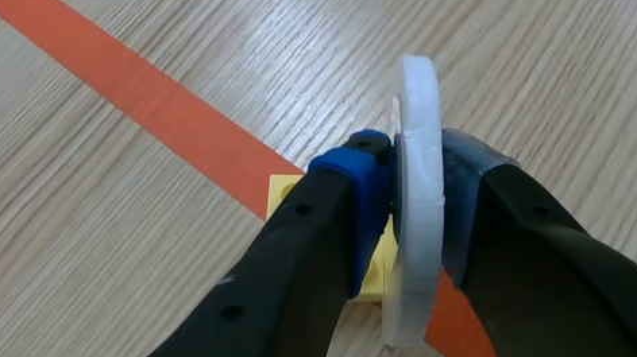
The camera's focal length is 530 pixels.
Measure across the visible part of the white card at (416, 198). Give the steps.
True size ≈ 5.9 cm
Endpoints: (409, 345), (423, 56)
Size in the image = √((423 − 409)² + (345 − 56)²) = 289 px
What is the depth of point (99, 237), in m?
0.170
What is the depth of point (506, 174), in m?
0.094
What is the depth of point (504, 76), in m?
0.178
